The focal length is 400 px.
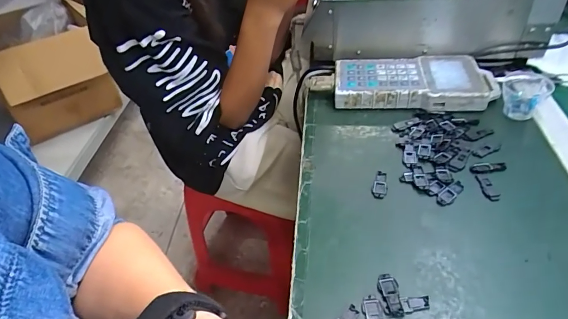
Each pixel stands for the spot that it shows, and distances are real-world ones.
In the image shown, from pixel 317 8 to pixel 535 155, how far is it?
0.369 meters

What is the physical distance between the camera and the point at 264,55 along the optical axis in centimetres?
63.0

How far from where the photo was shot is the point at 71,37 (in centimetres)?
120.2

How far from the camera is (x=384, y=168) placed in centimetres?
46.8

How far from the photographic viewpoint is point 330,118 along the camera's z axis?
55.1 cm

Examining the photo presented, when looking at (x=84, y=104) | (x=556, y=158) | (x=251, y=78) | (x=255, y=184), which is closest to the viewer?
(x=556, y=158)

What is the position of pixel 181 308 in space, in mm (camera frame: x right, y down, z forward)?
(-60, 87, 230)

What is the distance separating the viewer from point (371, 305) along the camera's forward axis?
13.69 inches

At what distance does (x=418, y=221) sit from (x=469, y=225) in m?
0.050

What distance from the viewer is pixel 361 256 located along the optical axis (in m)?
0.384

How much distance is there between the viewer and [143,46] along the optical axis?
1.970 ft

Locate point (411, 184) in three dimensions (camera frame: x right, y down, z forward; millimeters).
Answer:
(145, 28, 451)

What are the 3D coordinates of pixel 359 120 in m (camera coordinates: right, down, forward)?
(0.104, -0.053, 0.544)

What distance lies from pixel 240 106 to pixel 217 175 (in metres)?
0.147

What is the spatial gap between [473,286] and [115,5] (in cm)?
56.6

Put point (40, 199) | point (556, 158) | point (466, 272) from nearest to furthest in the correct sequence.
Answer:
point (40, 199), point (466, 272), point (556, 158)

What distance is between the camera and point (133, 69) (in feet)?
2.102

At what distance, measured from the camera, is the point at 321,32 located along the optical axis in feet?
2.078

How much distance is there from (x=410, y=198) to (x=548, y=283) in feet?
0.471

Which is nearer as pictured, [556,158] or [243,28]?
[556,158]

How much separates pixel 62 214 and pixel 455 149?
16.61 inches

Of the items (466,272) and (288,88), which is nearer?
(466,272)

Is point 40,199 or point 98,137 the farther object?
point 98,137
